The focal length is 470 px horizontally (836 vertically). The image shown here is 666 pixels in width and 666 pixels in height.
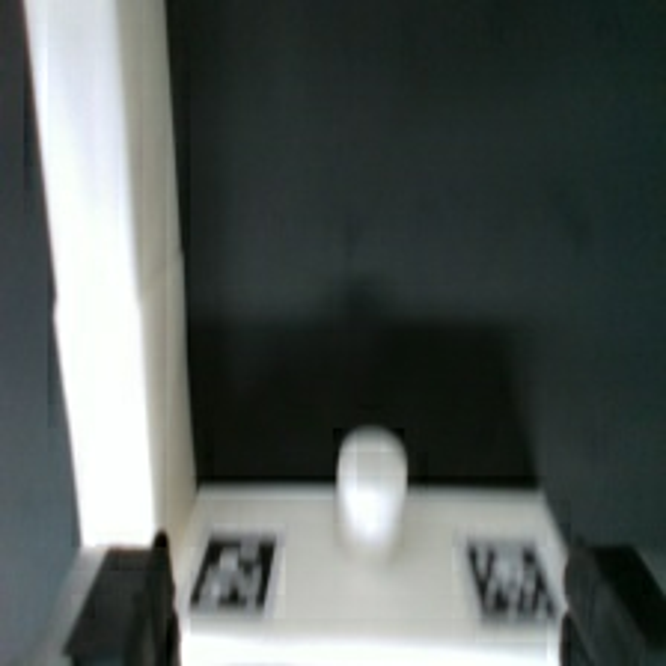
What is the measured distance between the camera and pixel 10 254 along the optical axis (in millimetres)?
145

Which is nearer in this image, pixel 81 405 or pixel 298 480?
pixel 81 405

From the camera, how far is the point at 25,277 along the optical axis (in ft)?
0.481

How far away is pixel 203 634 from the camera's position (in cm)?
11.7

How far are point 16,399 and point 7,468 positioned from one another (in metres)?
0.016

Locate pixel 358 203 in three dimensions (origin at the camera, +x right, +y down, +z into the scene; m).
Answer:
(0.006, -0.021, 0.139)

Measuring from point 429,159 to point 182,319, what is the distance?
79 mm

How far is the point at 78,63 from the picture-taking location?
105 mm

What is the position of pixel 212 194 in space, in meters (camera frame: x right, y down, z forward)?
(-0.037, -0.022, 0.140)

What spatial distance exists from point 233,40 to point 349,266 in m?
0.049

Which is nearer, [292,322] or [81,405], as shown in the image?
[81,405]

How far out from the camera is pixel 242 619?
0.393ft

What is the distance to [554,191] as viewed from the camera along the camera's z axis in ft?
0.447

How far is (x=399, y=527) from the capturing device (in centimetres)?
13.1

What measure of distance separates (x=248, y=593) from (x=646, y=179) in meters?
0.129

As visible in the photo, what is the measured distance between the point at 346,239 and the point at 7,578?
0.139m

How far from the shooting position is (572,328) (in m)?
0.143

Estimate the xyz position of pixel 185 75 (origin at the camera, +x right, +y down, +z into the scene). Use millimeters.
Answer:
(-43, -40, 134)

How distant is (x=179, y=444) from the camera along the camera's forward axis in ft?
0.470

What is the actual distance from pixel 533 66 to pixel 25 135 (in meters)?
0.147

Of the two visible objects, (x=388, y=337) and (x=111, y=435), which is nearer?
(x=111, y=435)
